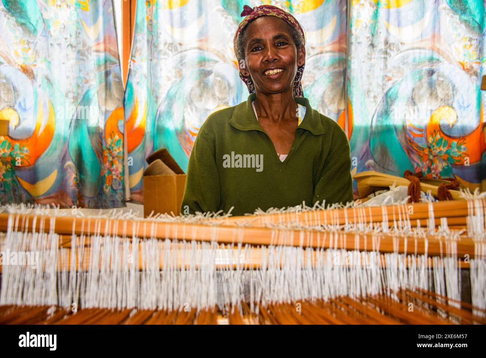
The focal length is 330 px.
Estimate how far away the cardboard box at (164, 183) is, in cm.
160.7
